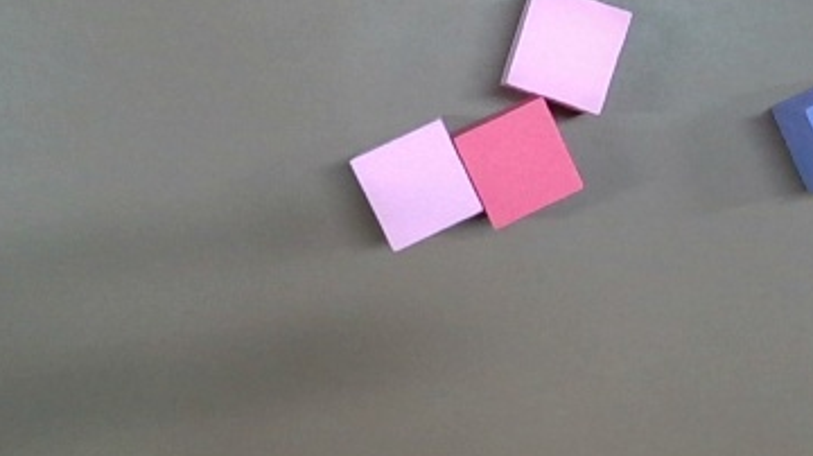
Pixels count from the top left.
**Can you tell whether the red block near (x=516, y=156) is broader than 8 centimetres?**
No.

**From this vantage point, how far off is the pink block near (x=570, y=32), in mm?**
508 millimetres.

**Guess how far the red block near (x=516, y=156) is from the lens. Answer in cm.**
51.3 centimetres.

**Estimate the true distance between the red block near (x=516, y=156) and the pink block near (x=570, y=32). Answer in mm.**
79 millimetres.

